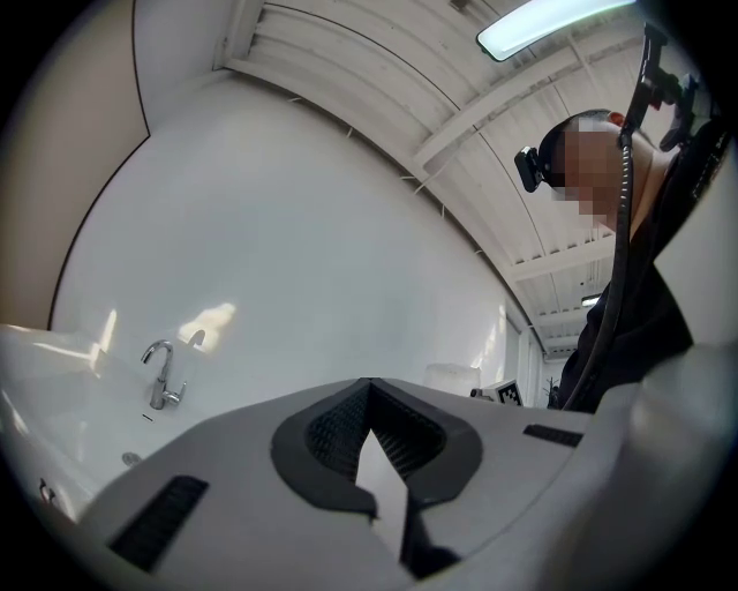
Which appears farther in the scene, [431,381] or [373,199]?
[373,199]

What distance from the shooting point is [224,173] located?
62.9 cm

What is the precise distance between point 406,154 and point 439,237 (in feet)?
2.553

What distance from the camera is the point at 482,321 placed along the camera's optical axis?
163.6 cm

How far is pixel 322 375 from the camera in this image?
737mm

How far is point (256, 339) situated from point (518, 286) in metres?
3.085

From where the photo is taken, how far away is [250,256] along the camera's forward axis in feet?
2.199

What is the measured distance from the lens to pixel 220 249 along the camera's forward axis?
602 millimetres

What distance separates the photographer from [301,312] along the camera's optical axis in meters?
0.750

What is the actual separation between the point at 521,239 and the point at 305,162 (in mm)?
2354

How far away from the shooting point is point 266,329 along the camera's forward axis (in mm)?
657

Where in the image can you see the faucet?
(160, 378)

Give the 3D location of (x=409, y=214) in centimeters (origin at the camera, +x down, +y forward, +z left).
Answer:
(-66.6, 132.9, -33.4)

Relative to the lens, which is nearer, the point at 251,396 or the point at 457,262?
the point at 251,396

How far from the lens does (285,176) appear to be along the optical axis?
815 mm

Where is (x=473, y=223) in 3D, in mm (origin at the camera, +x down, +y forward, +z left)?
(-773, 1628, -1119)

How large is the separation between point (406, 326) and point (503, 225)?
5.583 feet

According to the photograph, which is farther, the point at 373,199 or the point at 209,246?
the point at 373,199
